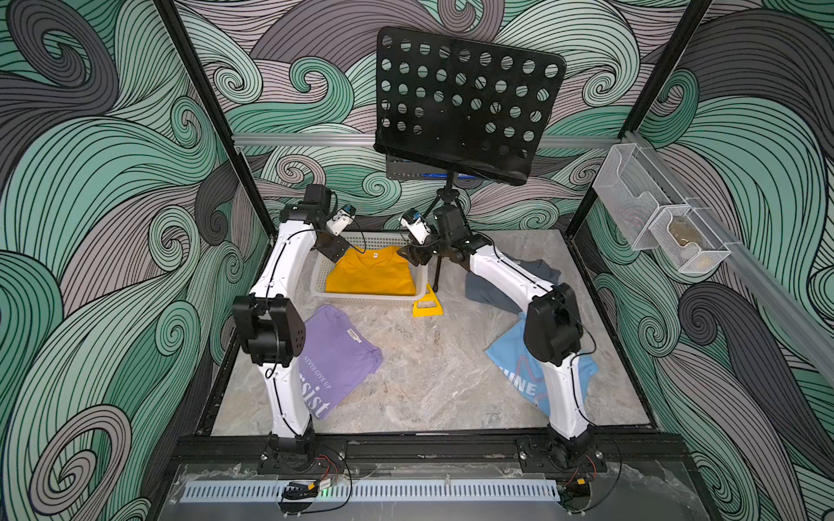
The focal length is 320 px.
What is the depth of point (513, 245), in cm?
119.9
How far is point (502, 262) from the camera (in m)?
0.648
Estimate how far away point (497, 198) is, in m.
1.173
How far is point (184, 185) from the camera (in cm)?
79.7
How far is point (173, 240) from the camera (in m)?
0.756
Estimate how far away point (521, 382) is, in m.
0.850
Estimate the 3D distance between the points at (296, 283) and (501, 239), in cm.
86.2
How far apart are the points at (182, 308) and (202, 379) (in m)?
0.219
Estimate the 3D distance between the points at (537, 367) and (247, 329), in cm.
74.1
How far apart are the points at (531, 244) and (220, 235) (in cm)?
106.7
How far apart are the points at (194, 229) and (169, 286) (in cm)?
16.8
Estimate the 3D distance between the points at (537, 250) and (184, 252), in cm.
111.5
